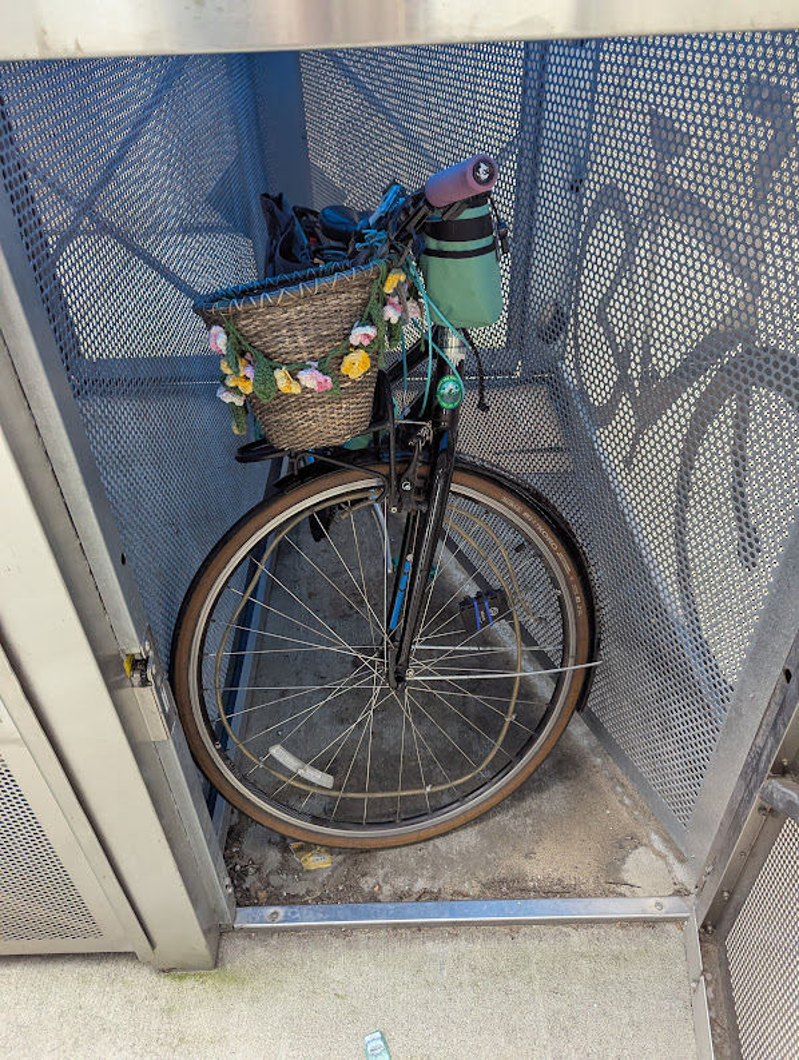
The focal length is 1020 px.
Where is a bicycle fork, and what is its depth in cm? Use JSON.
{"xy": [422, 523], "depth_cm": 158.0}
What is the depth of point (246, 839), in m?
1.873
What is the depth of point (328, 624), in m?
2.310
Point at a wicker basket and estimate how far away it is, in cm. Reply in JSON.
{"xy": [302, 338], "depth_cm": 130.8}
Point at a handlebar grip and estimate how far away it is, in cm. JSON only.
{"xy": [461, 180], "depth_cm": 122.7}
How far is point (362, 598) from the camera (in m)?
2.325
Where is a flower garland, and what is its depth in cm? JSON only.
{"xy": [313, 373], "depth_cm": 131.6}
